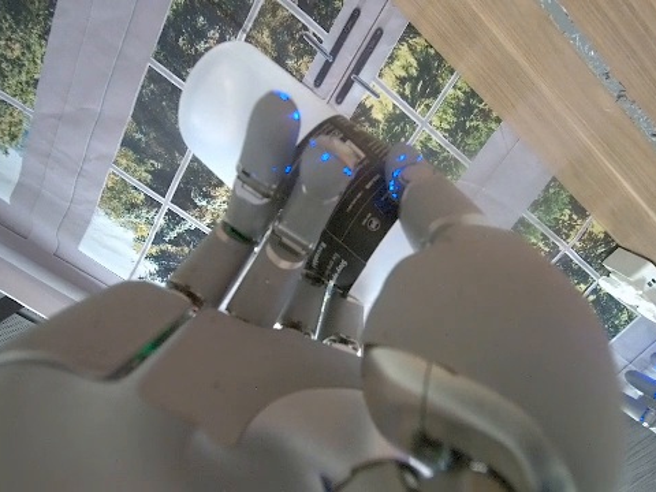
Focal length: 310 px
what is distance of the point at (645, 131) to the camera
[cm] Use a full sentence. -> In camera coordinates, the point at (645, 131) has a depth of 31.7 cm.
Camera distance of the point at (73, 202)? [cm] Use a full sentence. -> The camera sees the point at (73, 202) at a depth of 62.2 cm.
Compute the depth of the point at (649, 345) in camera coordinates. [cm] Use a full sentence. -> In camera coordinates, the point at (649, 345) has a depth of 69.0 cm.
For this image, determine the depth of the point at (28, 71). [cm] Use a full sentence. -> Along the camera's viewing axis, the point at (28, 71) is 54.6 cm out.
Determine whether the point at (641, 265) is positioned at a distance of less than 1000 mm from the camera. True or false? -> True
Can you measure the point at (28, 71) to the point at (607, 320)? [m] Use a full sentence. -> The segment joining the point at (28, 71) and the point at (607, 320) has a length of 1.234 m.
